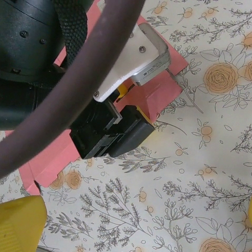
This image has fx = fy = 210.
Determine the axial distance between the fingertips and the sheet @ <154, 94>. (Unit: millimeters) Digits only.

195

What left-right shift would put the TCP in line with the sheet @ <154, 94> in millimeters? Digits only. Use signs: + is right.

13

